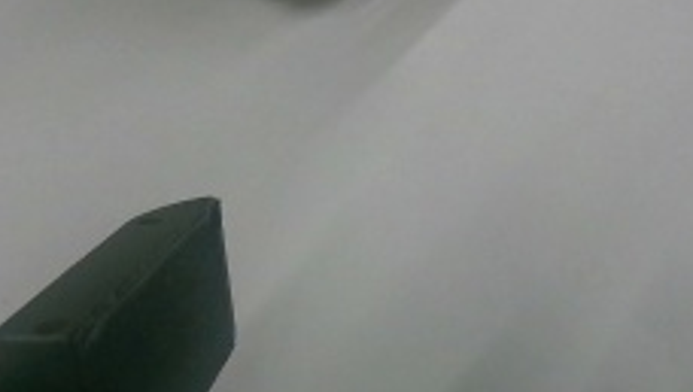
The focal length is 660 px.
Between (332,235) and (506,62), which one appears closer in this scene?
(332,235)

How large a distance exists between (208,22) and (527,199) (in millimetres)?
127

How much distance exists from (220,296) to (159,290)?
18 mm

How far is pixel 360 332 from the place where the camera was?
14.4 cm

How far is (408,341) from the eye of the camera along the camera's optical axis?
0.459ft

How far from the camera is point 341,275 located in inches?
6.10

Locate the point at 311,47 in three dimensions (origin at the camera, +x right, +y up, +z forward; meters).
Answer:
(-0.009, 0.044, 0.207)

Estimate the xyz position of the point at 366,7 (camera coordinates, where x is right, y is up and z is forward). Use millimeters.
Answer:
(7, 58, 212)

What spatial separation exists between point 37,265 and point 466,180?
0.368ft

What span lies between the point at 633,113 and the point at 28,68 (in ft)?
0.629

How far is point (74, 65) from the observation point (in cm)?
23.2

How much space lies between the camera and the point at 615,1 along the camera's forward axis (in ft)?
0.611

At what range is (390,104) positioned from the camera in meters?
0.184

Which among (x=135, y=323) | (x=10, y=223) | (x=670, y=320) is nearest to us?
(x=135, y=323)

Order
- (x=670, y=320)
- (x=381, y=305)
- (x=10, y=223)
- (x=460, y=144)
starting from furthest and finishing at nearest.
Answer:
1. (x=10, y=223)
2. (x=460, y=144)
3. (x=381, y=305)
4. (x=670, y=320)

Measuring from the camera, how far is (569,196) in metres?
0.151

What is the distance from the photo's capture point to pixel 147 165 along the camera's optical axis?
19.4cm

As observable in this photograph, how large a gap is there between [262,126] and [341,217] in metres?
0.042

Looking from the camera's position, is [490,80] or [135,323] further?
[490,80]

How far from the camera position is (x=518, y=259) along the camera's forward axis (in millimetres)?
145

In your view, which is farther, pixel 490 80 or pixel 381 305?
pixel 490 80

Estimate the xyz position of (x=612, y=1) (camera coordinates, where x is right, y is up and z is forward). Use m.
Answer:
(0.077, 0.056, 0.187)

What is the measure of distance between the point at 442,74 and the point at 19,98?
135 millimetres
